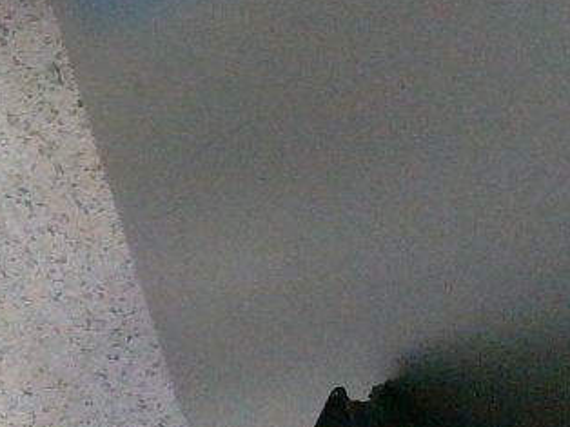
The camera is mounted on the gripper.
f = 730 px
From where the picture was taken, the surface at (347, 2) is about 8.1 cm away.
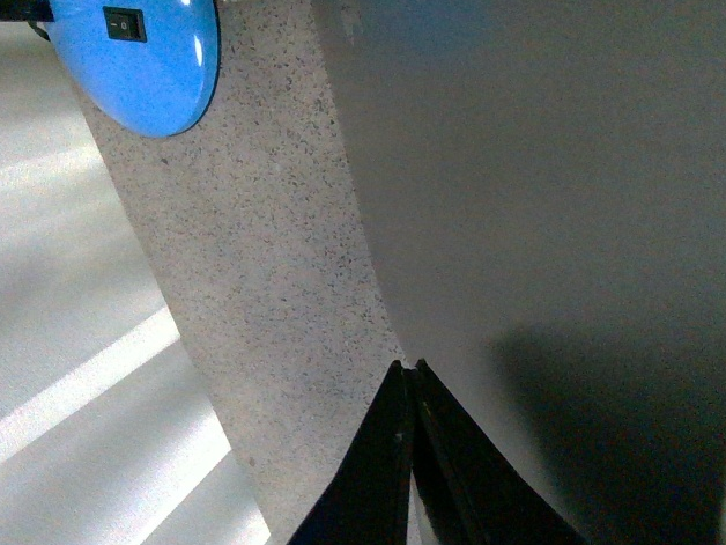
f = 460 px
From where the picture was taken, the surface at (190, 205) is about 32.4 cm away.
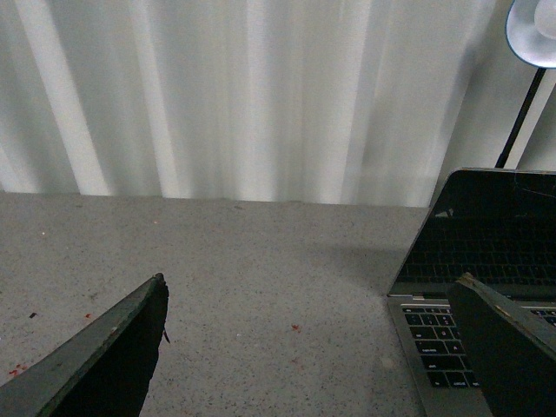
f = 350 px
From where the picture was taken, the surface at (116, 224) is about 55.3 cm away.
